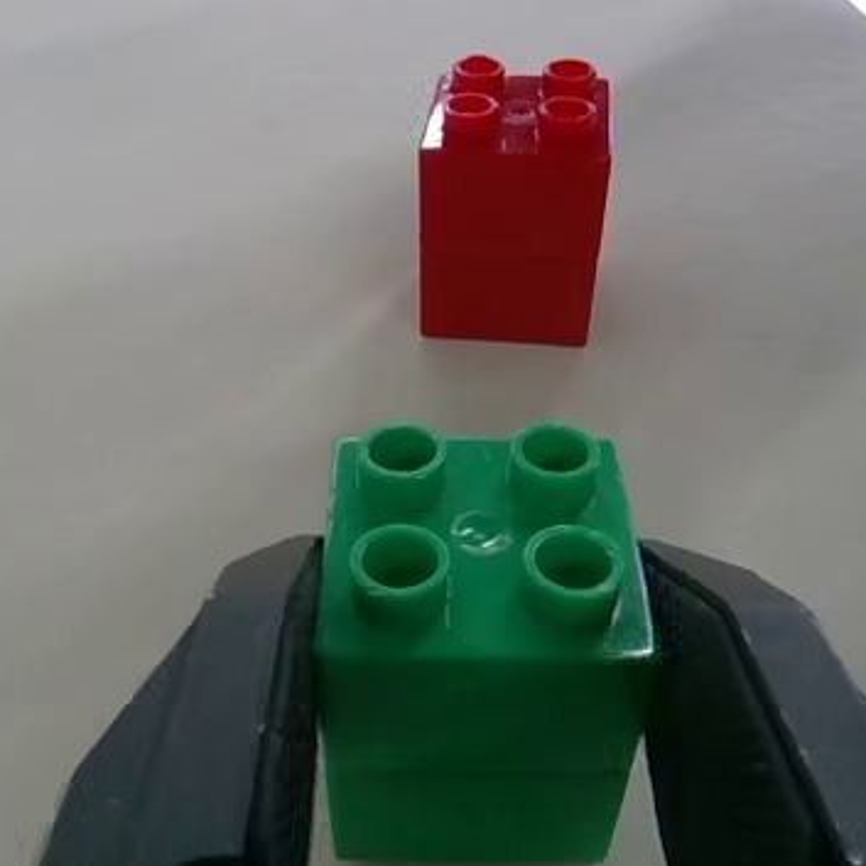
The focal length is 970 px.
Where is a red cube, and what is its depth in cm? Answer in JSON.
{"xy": [513, 150], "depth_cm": 15.5}
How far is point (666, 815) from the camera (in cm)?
9.3
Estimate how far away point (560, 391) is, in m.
0.17
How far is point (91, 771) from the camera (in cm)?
6.6
